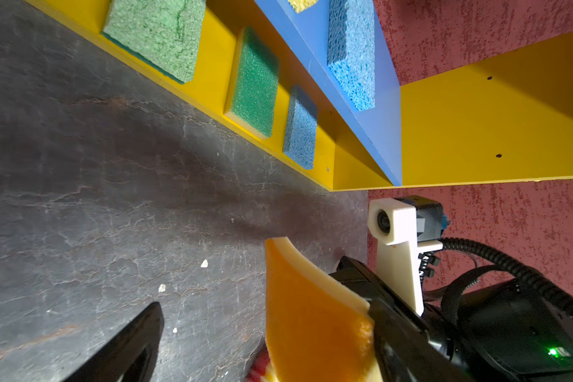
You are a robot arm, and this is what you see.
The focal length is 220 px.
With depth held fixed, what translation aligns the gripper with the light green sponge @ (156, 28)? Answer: 9 cm left; 12 cm up
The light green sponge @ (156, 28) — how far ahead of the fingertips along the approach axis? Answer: approx. 16 cm
